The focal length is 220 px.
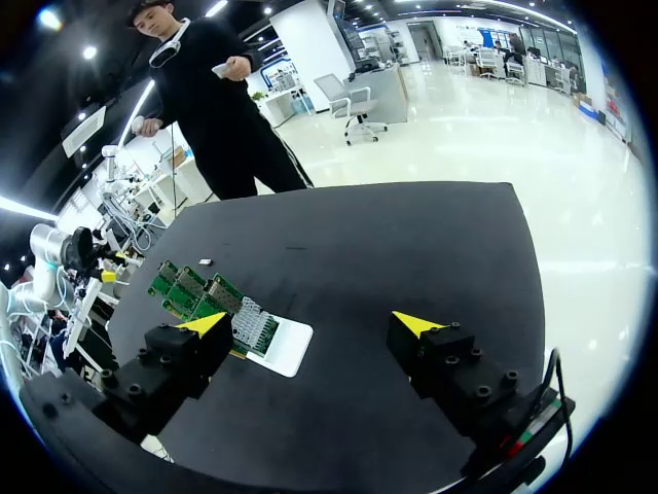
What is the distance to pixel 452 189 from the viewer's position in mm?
341

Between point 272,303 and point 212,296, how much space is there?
0.16 meters

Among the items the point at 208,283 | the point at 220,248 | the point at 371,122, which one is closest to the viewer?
the point at 208,283

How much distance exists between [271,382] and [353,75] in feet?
9.98

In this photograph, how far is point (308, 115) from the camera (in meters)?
4.17

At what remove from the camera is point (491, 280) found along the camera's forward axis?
0.21 meters

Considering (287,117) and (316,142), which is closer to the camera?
(316,142)

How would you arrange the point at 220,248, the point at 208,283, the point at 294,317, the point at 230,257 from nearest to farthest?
the point at 208,283 → the point at 294,317 → the point at 230,257 → the point at 220,248

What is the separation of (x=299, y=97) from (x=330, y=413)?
17.052 feet

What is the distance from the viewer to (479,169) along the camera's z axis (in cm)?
137.4

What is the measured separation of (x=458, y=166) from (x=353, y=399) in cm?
192.7

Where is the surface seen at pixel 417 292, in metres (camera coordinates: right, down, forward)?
(0.132, 0.069, 0.257)

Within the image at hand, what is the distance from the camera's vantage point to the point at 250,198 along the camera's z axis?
2.034 feet

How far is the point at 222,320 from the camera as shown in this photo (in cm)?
10.4

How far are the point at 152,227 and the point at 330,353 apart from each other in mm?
2743

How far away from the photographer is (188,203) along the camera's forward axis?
345.1 centimetres

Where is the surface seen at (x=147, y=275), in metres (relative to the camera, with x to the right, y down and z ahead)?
(-0.619, 0.129, 0.611)

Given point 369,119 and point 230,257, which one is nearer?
point 230,257

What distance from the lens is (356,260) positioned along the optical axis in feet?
1.09

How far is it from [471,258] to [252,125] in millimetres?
943

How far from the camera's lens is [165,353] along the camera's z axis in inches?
2.41

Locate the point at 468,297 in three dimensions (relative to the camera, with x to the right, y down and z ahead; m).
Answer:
(0.192, 0.073, 0.219)

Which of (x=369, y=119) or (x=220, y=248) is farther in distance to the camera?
(x=369, y=119)
